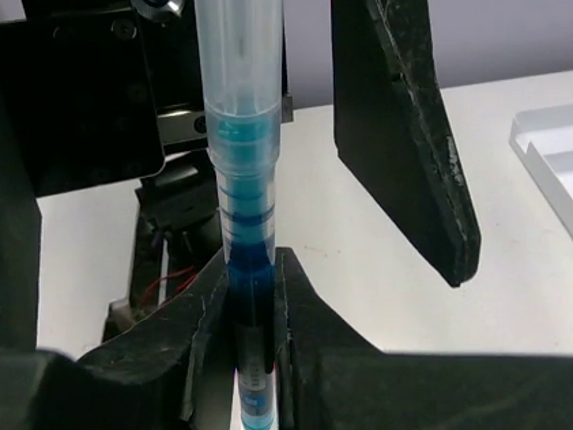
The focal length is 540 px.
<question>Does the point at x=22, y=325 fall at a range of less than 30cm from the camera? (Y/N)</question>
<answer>Y.</answer>
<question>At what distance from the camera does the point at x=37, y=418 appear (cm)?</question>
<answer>Estimated at 3.6cm.</answer>
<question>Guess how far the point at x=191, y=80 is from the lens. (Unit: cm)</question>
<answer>Roughly 17.2cm from the viewpoint.</answer>
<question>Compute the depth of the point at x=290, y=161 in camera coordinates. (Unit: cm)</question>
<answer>About 69.2cm.</answer>
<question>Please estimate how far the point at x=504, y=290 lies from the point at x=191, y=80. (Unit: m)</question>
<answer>Approximately 0.441m.</answer>
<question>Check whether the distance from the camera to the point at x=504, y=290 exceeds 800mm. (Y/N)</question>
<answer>N.</answer>
